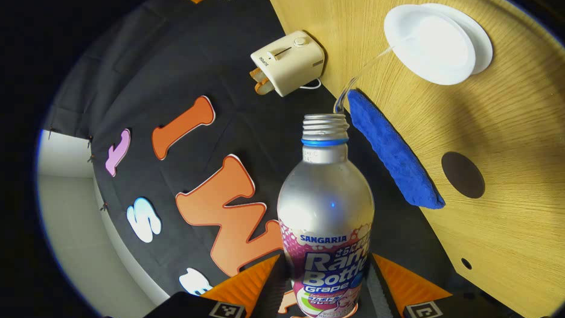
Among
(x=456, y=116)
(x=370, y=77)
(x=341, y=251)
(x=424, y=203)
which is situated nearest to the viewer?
(x=341, y=251)

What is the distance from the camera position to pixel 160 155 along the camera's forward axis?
2.023 feet

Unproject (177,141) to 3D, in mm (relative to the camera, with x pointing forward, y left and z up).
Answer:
(607, 371, 78)

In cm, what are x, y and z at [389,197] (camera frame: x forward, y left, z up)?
(44.4, -27.9, -11.1)

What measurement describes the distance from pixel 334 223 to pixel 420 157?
12.38 inches

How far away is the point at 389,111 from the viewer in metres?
0.312

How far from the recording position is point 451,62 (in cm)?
7.9

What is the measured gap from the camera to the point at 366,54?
25.8cm

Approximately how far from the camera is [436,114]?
0.193 m

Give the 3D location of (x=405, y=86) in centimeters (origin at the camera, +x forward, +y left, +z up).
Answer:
(22.3, -17.0, 12.8)

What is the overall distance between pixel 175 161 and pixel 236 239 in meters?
0.357

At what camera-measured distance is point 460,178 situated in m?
0.199

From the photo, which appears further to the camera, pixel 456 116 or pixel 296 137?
pixel 296 137

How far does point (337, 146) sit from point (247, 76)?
0.622 metres

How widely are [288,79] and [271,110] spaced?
5.65 inches

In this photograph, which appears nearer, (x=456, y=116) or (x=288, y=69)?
(x=456, y=116)

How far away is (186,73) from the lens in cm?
64.9

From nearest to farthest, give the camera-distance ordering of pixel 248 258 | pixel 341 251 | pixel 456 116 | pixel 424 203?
pixel 341 251
pixel 456 116
pixel 424 203
pixel 248 258

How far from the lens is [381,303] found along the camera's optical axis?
0.204ft

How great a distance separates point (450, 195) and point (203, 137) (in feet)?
2.211

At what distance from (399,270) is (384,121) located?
1.093 feet

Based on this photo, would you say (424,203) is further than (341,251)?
Yes

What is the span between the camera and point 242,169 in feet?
1.748
